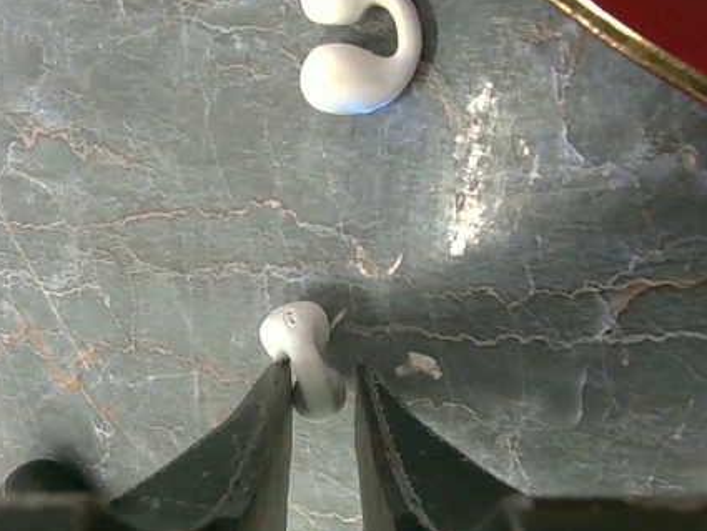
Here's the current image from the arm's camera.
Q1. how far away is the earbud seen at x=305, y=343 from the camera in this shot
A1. ~0.146 metres.

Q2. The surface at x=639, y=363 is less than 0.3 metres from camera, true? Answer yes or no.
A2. Yes.

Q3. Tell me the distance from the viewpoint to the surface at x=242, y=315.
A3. ~0.167 metres.

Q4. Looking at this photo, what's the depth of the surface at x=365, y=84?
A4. ~0.119 metres.

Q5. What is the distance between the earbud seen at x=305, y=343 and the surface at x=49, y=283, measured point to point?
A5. ~0.107 metres.

